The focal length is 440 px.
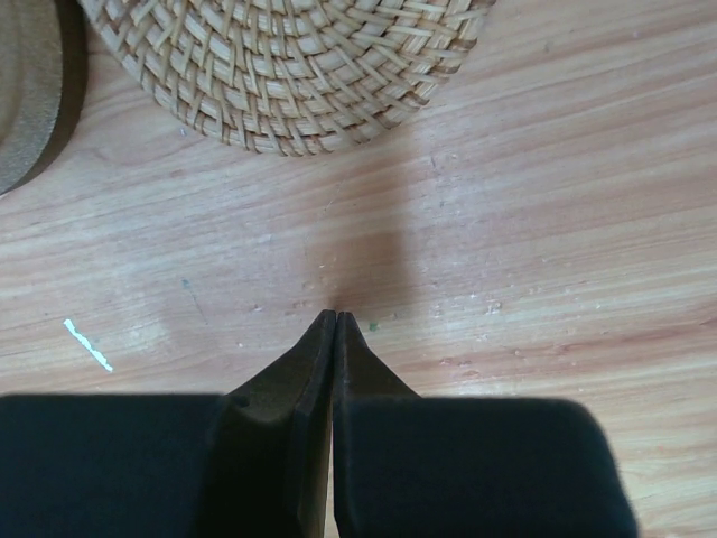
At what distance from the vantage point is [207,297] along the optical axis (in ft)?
0.499

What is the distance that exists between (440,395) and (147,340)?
11.3 cm

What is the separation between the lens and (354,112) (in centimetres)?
12.1

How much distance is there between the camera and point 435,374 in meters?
0.165

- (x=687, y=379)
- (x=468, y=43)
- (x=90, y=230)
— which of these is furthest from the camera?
(x=687, y=379)

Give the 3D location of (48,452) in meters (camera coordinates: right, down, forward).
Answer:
(-0.022, 0.013, 0.031)

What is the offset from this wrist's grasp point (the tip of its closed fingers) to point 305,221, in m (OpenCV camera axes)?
(-0.009, -0.034, -0.011)

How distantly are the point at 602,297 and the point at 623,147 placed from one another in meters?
0.051

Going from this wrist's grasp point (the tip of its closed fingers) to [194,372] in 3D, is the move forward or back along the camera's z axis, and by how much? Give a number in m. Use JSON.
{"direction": "forward", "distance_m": 0.019}

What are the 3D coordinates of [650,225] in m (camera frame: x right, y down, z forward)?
(0.092, -0.013, 0.135)

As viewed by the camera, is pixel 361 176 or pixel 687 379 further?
pixel 687 379

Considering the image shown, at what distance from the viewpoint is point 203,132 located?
4.85 inches

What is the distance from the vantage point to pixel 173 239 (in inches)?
5.59

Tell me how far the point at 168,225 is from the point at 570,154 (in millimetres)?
125

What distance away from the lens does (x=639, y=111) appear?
4.72 inches

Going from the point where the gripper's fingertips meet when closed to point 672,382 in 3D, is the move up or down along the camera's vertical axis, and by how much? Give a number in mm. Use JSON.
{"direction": "down", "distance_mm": 25}

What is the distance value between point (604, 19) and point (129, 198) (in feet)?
0.470

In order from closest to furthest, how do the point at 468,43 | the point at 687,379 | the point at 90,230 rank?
the point at 468,43
the point at 90,230
the point at 687,379

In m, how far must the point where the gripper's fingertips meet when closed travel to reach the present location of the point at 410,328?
0.027

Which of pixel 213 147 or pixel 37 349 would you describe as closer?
pixel 213 147

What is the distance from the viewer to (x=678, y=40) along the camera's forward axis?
0.112 meters

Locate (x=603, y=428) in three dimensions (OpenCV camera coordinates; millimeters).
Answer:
(101, 66, 175)

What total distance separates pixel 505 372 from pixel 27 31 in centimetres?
17.8

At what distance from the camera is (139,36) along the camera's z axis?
111 millimetres

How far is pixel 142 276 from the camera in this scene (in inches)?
5.85

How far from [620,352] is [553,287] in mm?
40
